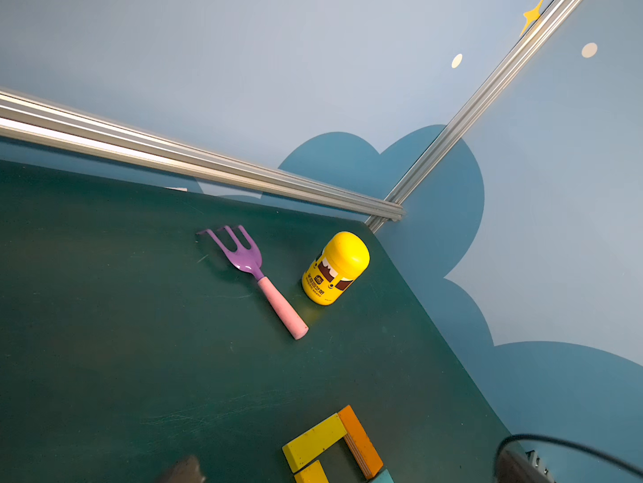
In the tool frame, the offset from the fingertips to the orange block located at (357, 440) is 1.2cm to the right, 25.9cm down and 19.9cm forward.
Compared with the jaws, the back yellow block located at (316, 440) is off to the left.
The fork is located 37.9cm from the end effector's fingertips.
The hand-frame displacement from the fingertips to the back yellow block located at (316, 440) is 3.8cm to the left, 22.5cm down and 17.4cm forward.
